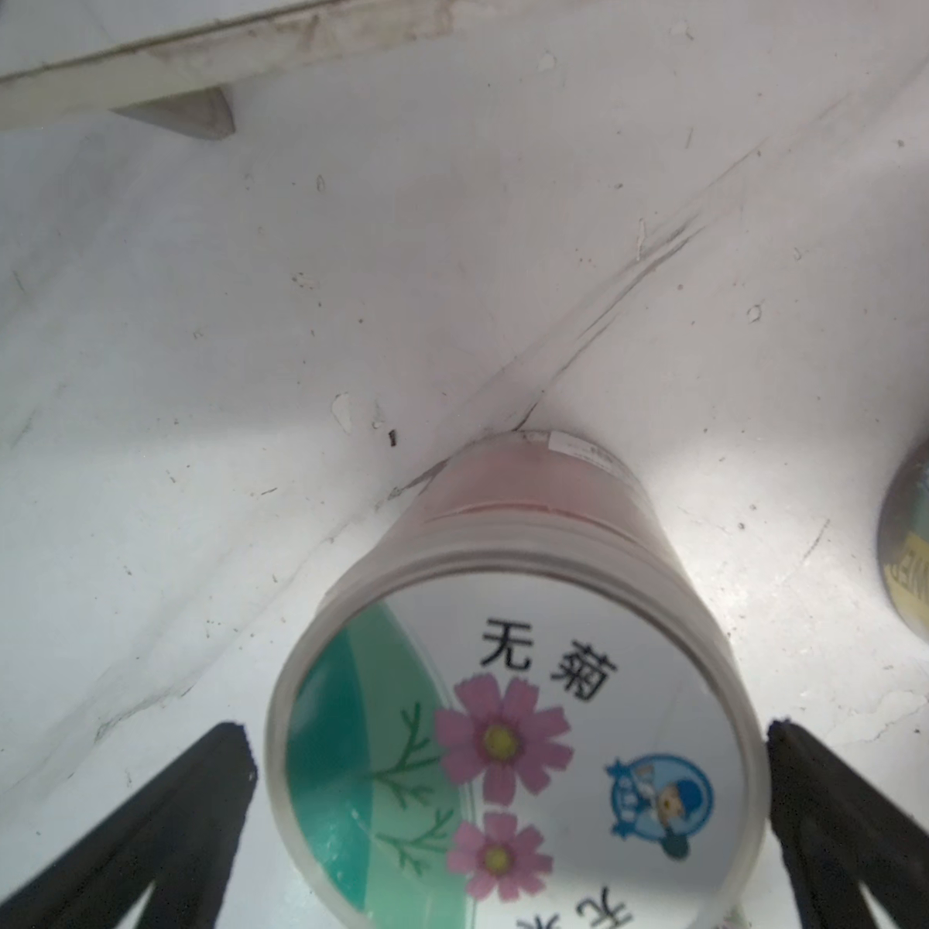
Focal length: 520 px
At what distance from the camera does the sunflower-lidded jar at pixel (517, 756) appear (cm)? Format: JSON -> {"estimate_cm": 8.2}
